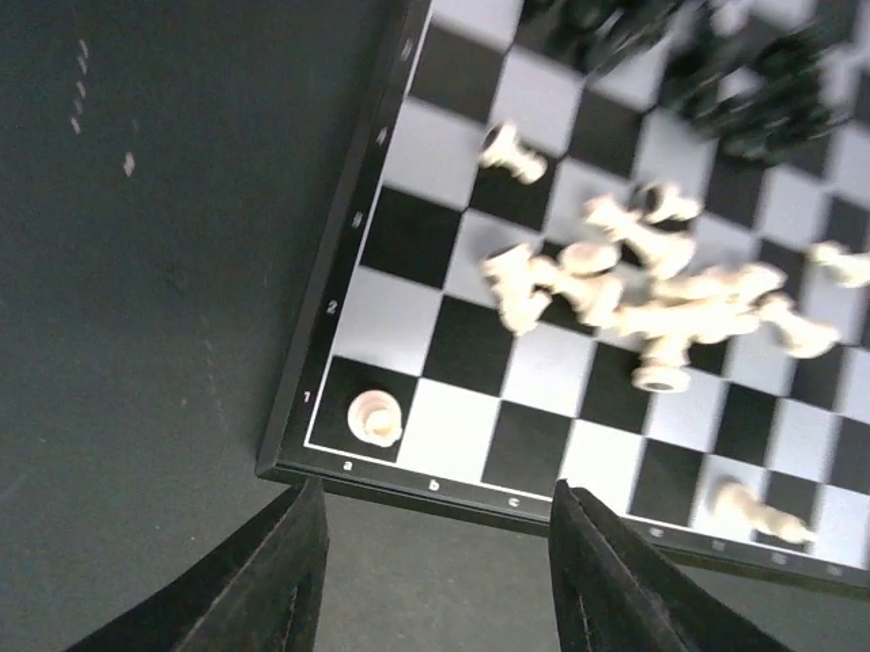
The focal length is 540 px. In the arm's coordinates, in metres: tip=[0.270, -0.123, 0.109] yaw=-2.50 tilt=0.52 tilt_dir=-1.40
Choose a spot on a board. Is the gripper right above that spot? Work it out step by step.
Board: pixel (509, 414)
Going straight down, the gripper lands at: (378, 431)
Offset right in the image ≈ 0.050 m
Offset up in the image ≈ 0.003 m
Image right, in the arm's axes = (cos(yaw), sin(yaw)) = (cos(-2.50), sin(-2.50)) = (-0.801, -0.598)
Image up, in the arm's axes = (-sin(yaw), cos(yaw)) = (0.598, -0.801)
Move = offset right × image right + offset up × image up = 0.050 × (-0.801, -0.598) + 0.003 × (0.598, -0.801) = (-0.038, -0.032) m
New position = tip + move = (0.270, -0.123) + (-0.038, -0.032) = (0.232, -0.155) m
Length of the move = √((-0.038)² + (-0.032)²) = 0.050 m
Lined up (within 0.02 m)? 0.050 ≥ 0.02, so no
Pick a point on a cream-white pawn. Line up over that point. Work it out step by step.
Cream-white pawn: pixel (808, 338)
Going straight down, the gripper lands at: (378, 431)
Offset right in the image ≈ 0.174 m
Offset up in the image ≈ 0.031 m
Image right, in the arm's axes = (cos(yaw), sin(yaw)) = (cos(-2.50), sin(-2.50)) = (-0.801, -0.598)
Image up, in the arm's axes = (-sin(yaw), cos(yaw)) = (0.598, -0.801)
Move = offset right × image right + offset up × image up = 0.174 × (-0.801, -0.598) + 0.031 × (0.598, -0.801) = (-0.121, -0.129) m
New position = tip + move = (0.270, -0.123) + (-0.121, -0.129) = (0.149, -0.252) m
Length of the move = √((-0.121)² + (-0.129)²) = 0.177 m
Already lined up (within 0.02 m)? 0.177 ≥ 0.02, so no
